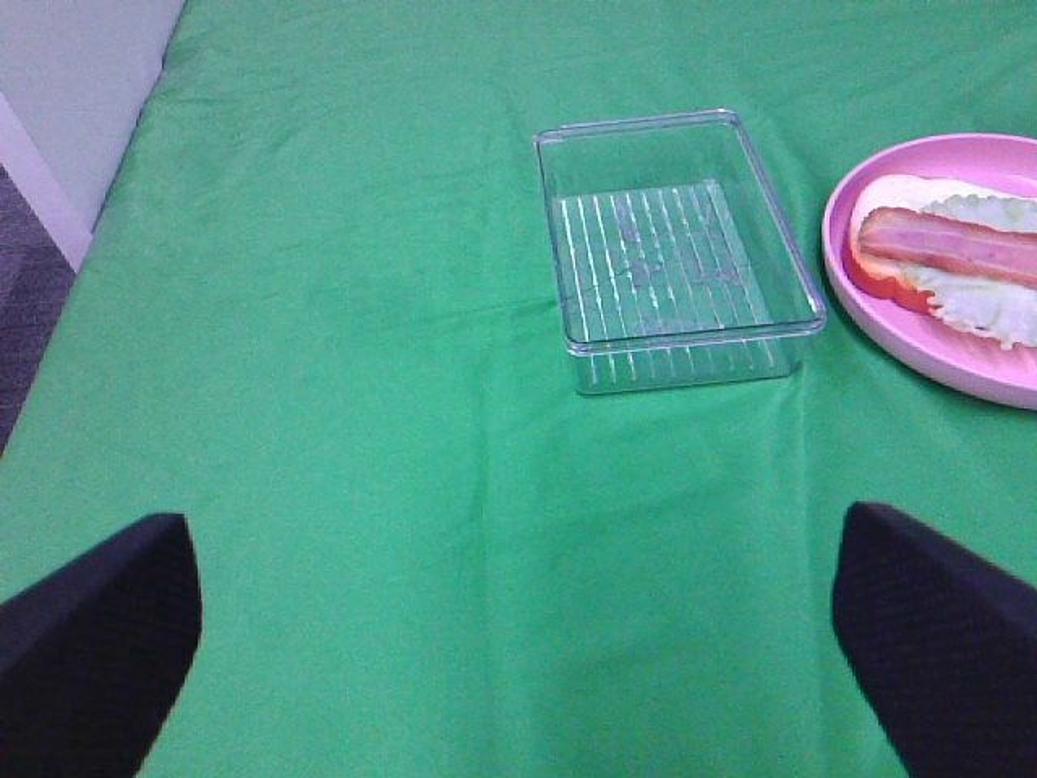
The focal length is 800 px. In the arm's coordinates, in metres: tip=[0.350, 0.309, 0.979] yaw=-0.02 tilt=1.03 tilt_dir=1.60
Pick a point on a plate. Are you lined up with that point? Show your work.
Plate: pixel (883, 324)
Where the gripper would land if lowered straight down: below the picture
Gap right in the picture ~ 0.184 m
Gap up in the picture ~ 0.228 m
Picture right, in the arm's axes = (cos(yaw), sin(yaw)) = (cos(-0.02), sin(-0.02)) = (1.000, -0.020)
Picture up, in the arm's axes = (-sin(yaw), cos(yaw)) = (0.020, 1.000)
Move = gap right * picture right + gap up * picture up = 0.184 * (1.000, -0.020) + 0.228 * (0.020, 1.000) = (0.189, 0.224) m
New position = tip + move = (0.350, 0.309) + (0.189, 0.224) = (0.539, 0.533) m
Length of the move = sqrt(0.189**2 + 0.224**2) = 0.293 m
Lined up (within 0.02 m)? 0.293 >= 0.02, so no
